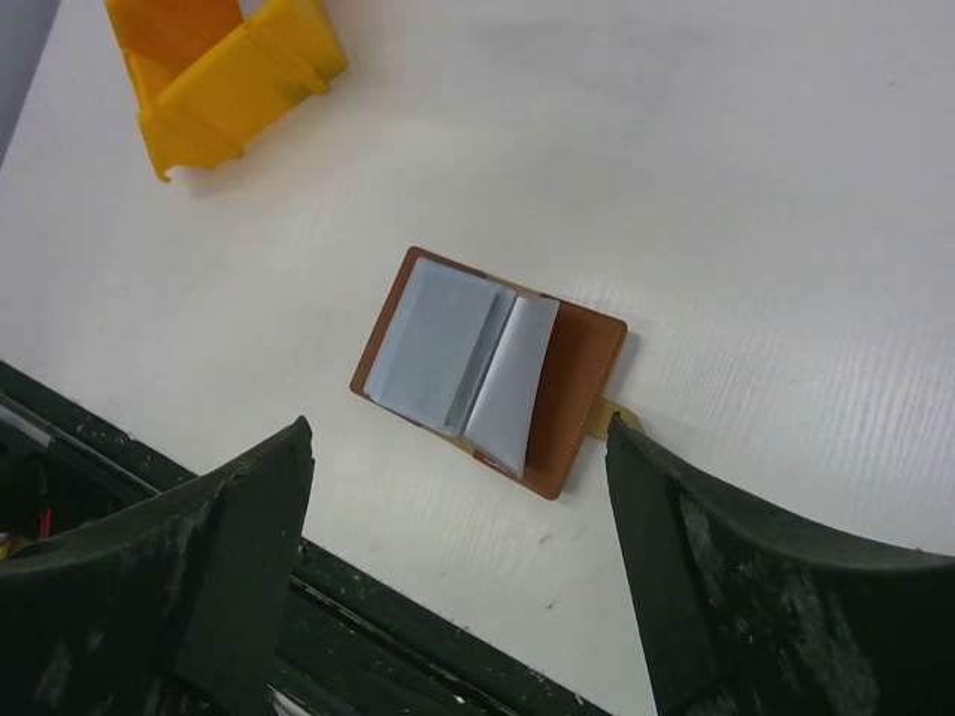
Q1. Tell me whether the jaws would still fall short of the yellow bin @ <214, 73> once pushed 80 centimeters along their axis. Return a boolean.
A1. false

Q2. Which way must you shift to be aligned with the yellow bin @ <214, 73>: left or right?
A2. left

